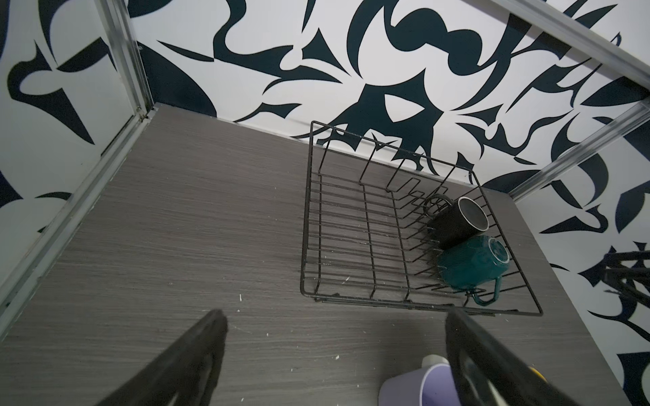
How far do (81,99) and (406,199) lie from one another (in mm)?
681

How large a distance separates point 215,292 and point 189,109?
0.406 meters

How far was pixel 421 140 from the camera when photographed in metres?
0.660

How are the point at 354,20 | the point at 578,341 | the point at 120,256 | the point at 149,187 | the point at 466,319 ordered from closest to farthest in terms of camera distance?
the point at 466,319 → the point at 120,256 → the point at 149,187 → the point at 354,20 → the point at 578,341

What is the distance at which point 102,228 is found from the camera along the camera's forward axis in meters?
0.329

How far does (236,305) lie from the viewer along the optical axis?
0.338m

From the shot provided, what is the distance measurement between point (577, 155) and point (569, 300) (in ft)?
1.403

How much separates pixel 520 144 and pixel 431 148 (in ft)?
0.965

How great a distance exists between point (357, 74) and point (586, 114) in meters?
0.693

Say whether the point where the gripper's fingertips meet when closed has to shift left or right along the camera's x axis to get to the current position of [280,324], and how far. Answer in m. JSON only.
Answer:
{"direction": "left", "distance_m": 0.078}

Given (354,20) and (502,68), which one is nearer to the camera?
(354,20)

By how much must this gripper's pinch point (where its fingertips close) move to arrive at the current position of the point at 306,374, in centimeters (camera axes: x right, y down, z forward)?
(-3.6, 19.1, 23.1)

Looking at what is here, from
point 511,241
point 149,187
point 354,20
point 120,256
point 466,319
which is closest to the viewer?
point 466,319

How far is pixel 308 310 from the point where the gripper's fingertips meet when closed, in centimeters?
30.8

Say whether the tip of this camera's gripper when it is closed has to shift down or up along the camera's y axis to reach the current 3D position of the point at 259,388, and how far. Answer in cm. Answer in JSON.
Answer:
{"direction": "down", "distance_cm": 18.8}

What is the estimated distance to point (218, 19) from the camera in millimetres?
406

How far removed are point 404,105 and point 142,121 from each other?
1.945 feet

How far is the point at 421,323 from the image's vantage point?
43.7 centimetres

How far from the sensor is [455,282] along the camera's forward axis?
0.461 m

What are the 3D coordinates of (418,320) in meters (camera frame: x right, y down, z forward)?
(0.169, 0.227, 0.438)

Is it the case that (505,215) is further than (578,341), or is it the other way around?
(505,215)

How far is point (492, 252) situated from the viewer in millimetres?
409

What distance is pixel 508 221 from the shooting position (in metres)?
0.760

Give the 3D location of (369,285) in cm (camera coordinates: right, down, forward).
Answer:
(7.4, 16.4, 43.9)

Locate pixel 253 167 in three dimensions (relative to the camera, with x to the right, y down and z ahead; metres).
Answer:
(-0.170, -0.057, 0.494)

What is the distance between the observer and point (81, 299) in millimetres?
280

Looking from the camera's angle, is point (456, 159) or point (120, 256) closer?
point (120, 256)
